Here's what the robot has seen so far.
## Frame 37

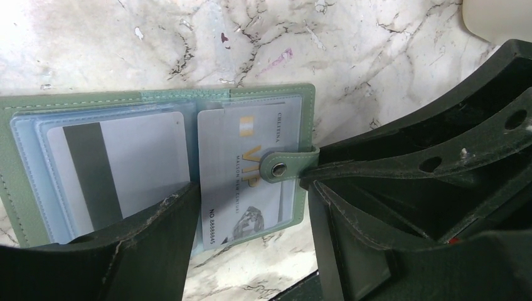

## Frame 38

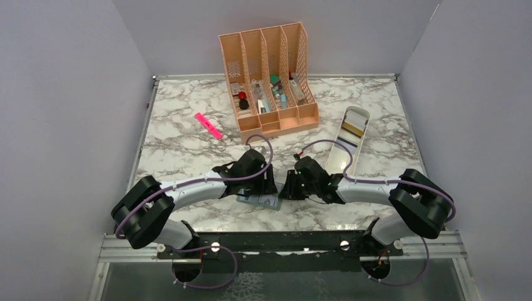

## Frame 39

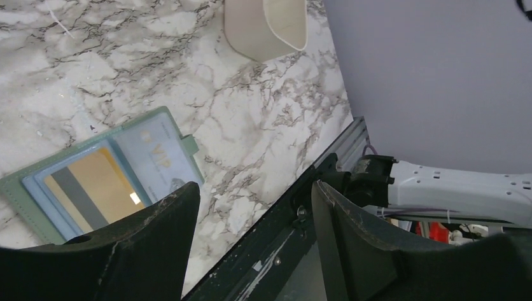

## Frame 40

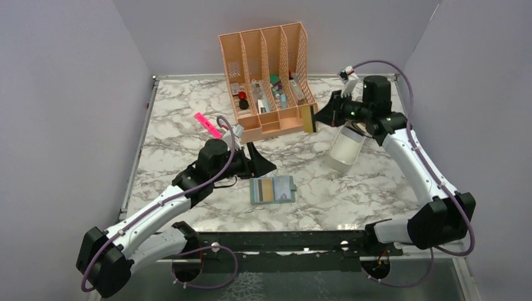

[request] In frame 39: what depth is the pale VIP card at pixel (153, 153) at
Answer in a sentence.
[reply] The camera is 286 mm from the pale VIP card at pixel (153, 153).
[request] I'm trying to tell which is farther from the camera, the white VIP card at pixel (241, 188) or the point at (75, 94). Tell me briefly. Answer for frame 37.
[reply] The white VIP card at pixel (241, 188), I'd say.
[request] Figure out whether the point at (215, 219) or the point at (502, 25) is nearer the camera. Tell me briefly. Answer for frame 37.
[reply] I'd say the point at (215, 219).
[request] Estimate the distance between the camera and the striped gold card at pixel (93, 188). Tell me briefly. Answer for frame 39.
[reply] Somewhere near 251 mm.
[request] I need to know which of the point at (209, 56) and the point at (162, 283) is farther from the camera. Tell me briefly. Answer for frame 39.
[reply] The point at (209, 56) is more distant.
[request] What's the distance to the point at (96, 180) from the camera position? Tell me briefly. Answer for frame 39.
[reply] 253 mm from the camera.
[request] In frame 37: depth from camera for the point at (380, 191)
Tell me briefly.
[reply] It's about 145 mm away.
